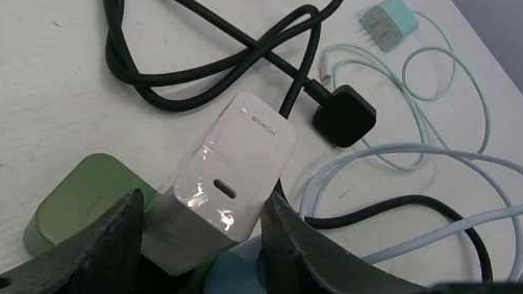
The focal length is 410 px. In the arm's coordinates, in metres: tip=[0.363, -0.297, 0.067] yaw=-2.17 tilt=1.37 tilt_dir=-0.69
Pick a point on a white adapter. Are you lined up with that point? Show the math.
White adapter: at (206, 213)
Spot straight below the gripper: (204, 199)
Error right in the image ~ -0.009 m
Error up in the image ~ -0.012 m
Image right, in the arm's axes = (cos(yaw), sin(yaw)) = (cos(-2.17), sin(-2.17)) = (-0.564, -0.826)
Image up, in the arm's axes = (-sin(yaw), cos(yaw)) = (0.826, -0.564)
Move = error right * image right + error up * image up = -0.009 * (-0.564, -0.826) + (-0.012) * (0.826, -0.564) = (-0.005, 0.014) m
New position = tip + move = (0.363, -0.297) + (-0.005, 0.014) = (0.358, -0.283) m
Distance to move = sqrt((-0.005)**2 + 0.014**2) = 0.015 m
Lined up (within 0.02 m)? 0.015 < 0.02, so yes
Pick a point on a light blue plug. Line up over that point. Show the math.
Light blue plug: at (390, 20)
Spot straight below the gripper: (204, 199)
Error right in the image ~ 0.205 m
Error up in the image ~ 0.225 m
Image right, in the arm's axes = (cos(yaw), sin(yaw)) = (cos(-2.17), sin(-2.17)) = (-0.564, -0.826)
Image up, in the arm's axes = (-sin(yaw), cos(yaw)) = (0.826, -0.564)
Move = error right * image right + error up * image up = 0.205 * (-0.564, -0.826) + 0.225 * (0.826, -0.564) = (0.070, -0.296) m
New position = tip + move = (0.363, -0.297) + (0.070, -0.296) = (0.433, -0.593) m
Distance to move = sqrt(0.070**2 + (-0.296)**2) = 0.304 m
Already lined up (within 0.02 m)? 0.304 >= 0.02, so no
